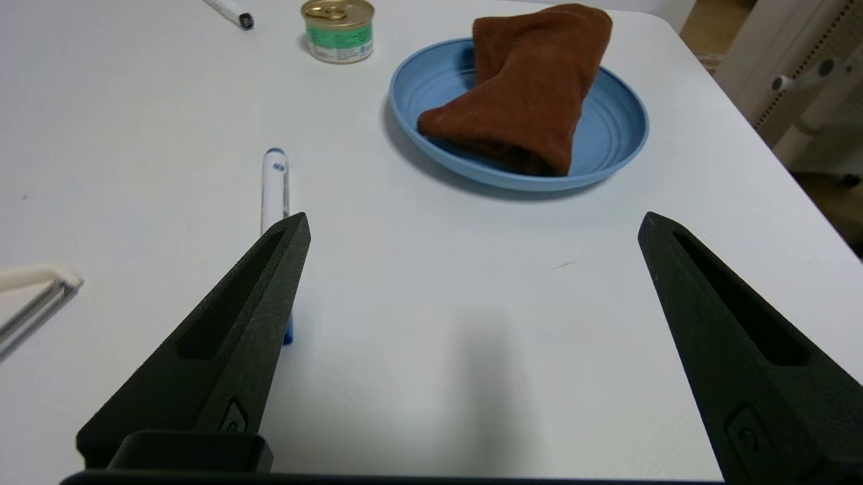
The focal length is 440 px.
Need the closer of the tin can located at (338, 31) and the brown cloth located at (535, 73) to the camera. The brown cloth
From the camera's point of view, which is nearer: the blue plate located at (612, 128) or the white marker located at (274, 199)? The white marker
